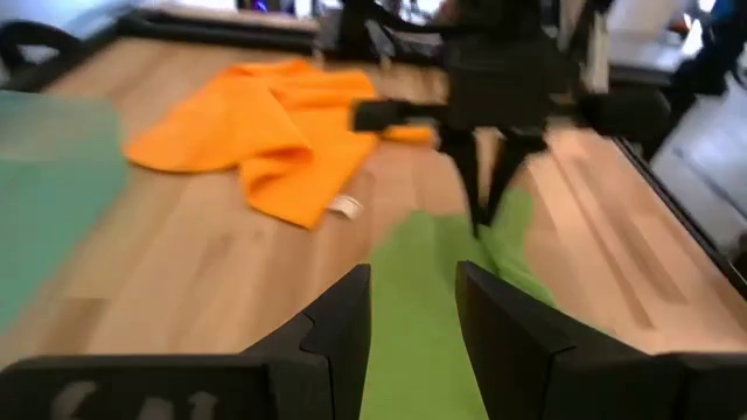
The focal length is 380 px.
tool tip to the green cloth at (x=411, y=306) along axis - 14.2 centimetres
